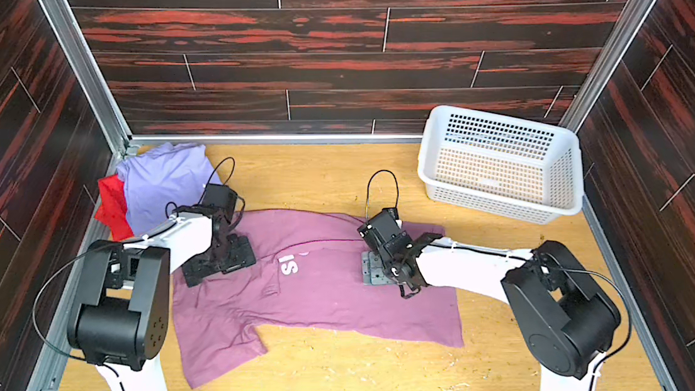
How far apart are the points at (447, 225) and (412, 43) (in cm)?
41.8
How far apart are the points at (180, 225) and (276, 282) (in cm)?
34.2
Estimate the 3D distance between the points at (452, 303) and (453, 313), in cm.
1.9
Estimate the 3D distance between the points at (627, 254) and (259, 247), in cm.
80.7
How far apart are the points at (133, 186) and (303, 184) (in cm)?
39.9
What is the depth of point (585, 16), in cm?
98.3
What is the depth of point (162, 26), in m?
0.99
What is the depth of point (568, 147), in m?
1.09
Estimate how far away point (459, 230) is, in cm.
104.8
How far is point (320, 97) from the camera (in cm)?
117.0
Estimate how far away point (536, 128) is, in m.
1.12
